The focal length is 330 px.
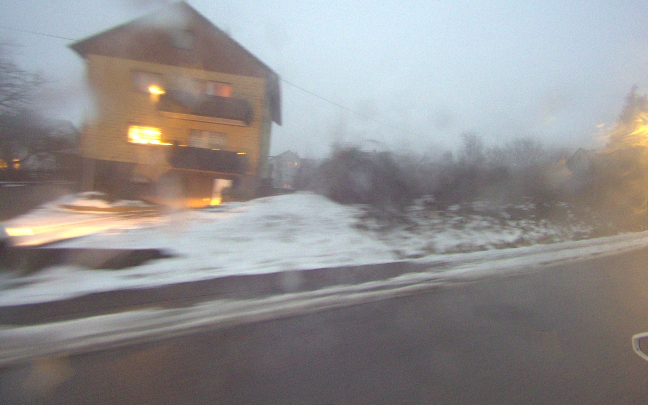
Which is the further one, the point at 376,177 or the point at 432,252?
the point at 376,177

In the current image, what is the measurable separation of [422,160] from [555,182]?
1109 cm

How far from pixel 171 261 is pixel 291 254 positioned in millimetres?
2379

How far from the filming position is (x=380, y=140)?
10.6m

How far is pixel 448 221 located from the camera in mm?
11075

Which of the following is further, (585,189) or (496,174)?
(585,189)

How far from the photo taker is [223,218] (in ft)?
25.2

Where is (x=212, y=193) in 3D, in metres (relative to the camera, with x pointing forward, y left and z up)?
(17.26, 5.92, 0.59)

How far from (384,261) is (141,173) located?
642 inches

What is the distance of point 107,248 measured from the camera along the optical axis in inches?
228

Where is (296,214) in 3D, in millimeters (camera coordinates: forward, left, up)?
(8458, 770, -245)

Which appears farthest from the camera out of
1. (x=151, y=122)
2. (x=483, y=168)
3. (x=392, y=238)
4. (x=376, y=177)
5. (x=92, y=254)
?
(x=151, y=122)

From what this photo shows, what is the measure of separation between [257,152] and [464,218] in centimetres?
1234

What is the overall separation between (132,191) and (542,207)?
823 inches

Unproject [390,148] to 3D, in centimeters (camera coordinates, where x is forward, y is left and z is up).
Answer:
(1085, -211, 178)

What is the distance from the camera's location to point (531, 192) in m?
16.1

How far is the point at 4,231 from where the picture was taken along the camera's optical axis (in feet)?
19.2

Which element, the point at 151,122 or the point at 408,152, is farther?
the point at 151,122

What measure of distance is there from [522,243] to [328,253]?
753cm

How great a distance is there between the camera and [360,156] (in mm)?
10533

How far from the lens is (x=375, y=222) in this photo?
9.35m

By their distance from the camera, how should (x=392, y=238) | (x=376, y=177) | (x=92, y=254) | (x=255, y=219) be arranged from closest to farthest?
(x=92, y=254) → (x=255, y=219) → (x=392, y=238) → (x=376, y=177)

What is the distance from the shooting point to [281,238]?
25.2 ft
